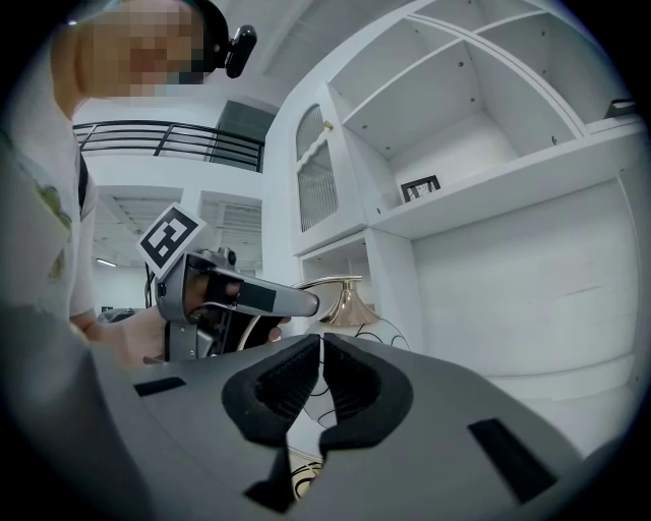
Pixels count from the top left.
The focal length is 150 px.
Query: Depth comparison between the point at (332,141) and the point at (221,320): which is farther? Answer in a sentence.
Result: The point at (332,141) is farther.
Query: Tell me the distance from the viewpoint to the point at (216,304). Answer in cm. Answer in a sentence.
Result: I'd estimate 11.9 centimetres.
Query: The point at (216,304) is how far from the point at (332,141) (cm)? Answer in a sentence.
Result: It comes to 45.2 centimetres.
